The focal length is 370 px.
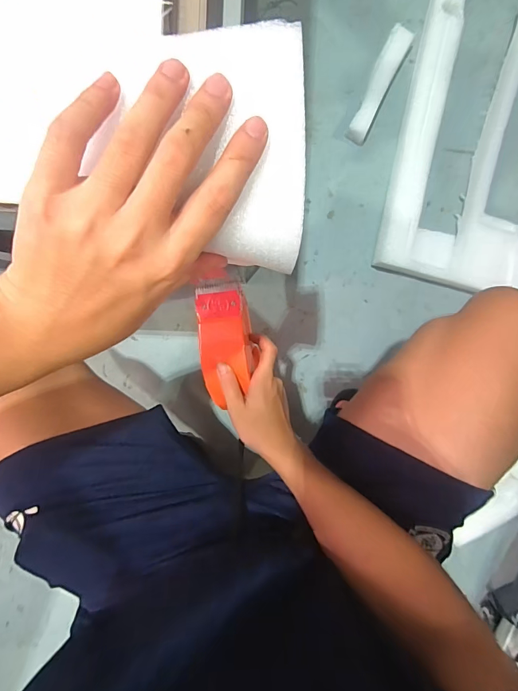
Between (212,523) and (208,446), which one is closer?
(212,523)

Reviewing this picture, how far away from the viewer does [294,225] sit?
207 millimetres

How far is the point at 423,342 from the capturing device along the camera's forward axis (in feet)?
1.53

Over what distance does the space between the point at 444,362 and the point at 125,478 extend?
15.95 inches

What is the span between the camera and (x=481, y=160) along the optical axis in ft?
2.35

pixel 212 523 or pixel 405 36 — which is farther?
pixel 405 36

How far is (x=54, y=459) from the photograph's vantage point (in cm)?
44.4

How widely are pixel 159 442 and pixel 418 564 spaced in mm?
329

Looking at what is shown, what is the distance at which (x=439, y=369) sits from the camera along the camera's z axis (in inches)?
17.21

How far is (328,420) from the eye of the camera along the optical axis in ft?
1.73

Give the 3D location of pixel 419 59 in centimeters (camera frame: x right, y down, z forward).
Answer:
(32.0, -57.1, 68.5)

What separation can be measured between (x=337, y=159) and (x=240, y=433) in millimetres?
592

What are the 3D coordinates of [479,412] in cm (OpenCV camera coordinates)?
(24.7, 7.3, 41.1)

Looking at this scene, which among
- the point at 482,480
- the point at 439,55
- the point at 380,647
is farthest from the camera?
the point at 439,55

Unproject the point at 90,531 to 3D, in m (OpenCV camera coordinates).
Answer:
(-0.180, 0.197, 0.429)

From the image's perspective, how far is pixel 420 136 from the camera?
696mm

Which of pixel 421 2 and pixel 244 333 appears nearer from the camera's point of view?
pixel 244 333

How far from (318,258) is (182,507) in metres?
0.52

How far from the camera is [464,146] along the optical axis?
73.5cm

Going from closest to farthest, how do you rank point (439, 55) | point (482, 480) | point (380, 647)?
point (380, 647) < point (482, 480) < point (439, 55)

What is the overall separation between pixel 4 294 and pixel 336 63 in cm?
80.7

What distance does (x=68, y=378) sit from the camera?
0.50 meters

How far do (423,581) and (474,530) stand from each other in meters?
0.56
